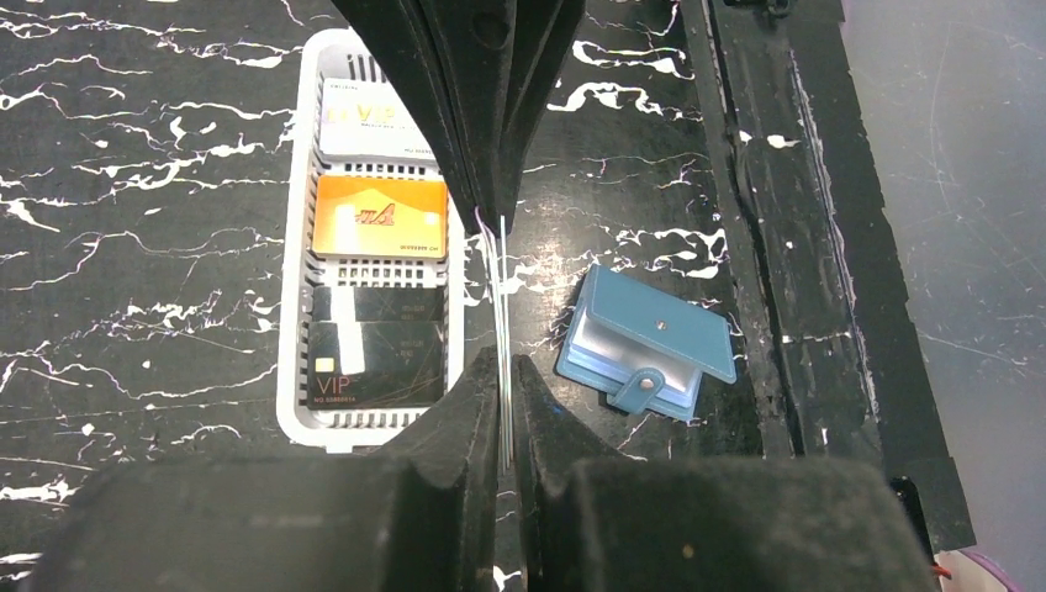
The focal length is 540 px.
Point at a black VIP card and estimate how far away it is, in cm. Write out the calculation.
Pixel: (386, 375)
Edge pixels: (376, 322), (376, 407)
Size in pixels = 407 − 322 = 85 px
True size ≈ 5.5 cm
Distance from the camera = focal length × true size / size in pixels = 540 × 5.5 / 85 = 34.9 cm
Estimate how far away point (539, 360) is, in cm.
37.5
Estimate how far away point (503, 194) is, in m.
0.16
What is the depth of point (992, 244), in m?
0.46
